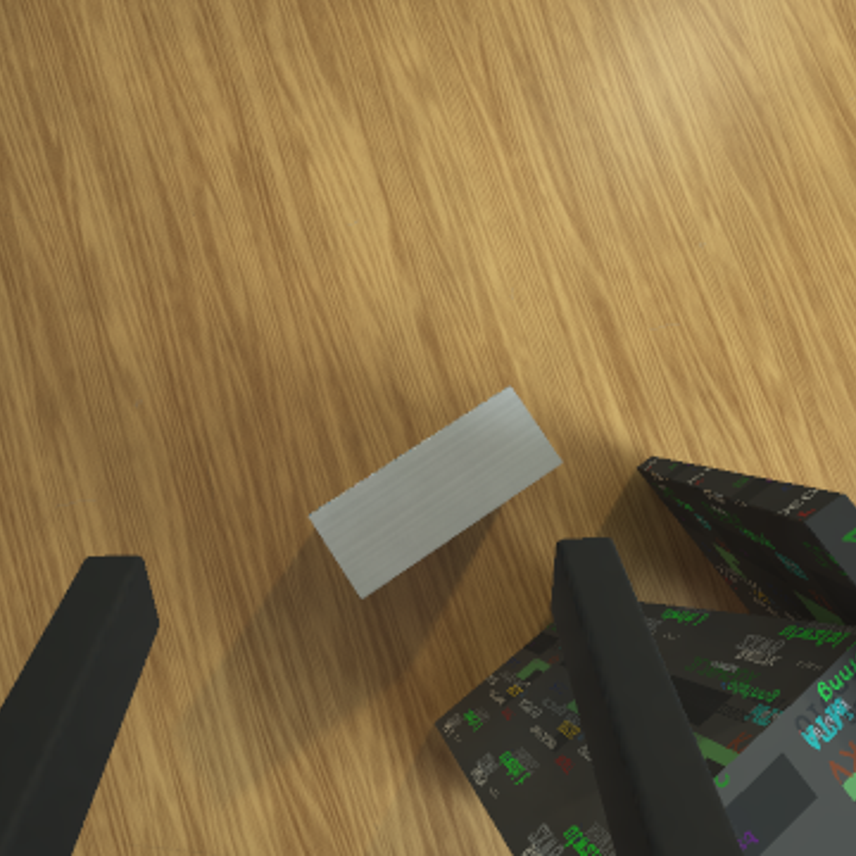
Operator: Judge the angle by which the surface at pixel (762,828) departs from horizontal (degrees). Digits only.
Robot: 0
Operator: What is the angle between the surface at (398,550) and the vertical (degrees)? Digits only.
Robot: 90
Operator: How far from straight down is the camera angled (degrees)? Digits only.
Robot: 12
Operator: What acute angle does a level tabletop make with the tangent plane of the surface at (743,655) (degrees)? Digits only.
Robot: 90
